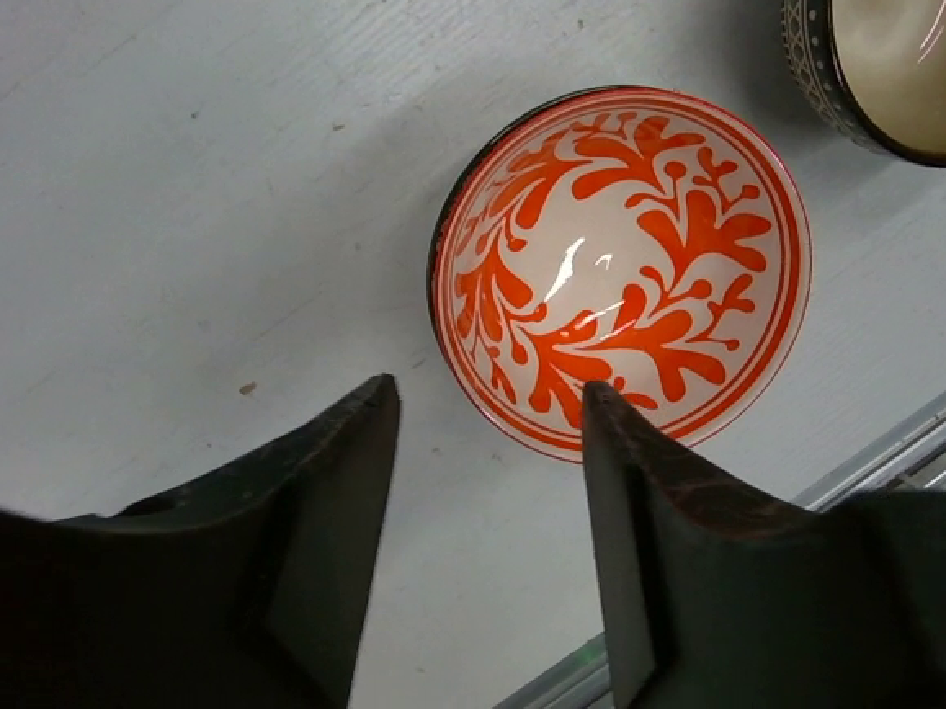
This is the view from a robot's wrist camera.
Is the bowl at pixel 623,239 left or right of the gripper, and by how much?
right: 4.5 cm
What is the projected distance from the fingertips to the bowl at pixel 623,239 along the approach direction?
roughly 8.9 cm
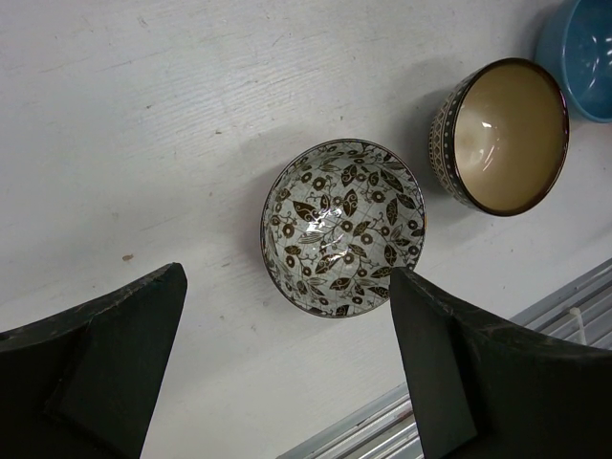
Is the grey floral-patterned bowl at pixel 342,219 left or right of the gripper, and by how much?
right: 3.9 cm
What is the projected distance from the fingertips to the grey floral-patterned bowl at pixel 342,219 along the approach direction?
roughly 11.1 cm
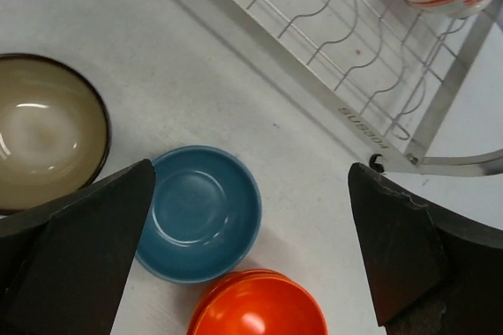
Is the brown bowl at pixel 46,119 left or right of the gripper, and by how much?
left: 17.8 cm
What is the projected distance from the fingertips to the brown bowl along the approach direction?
roughly 10.7 cm
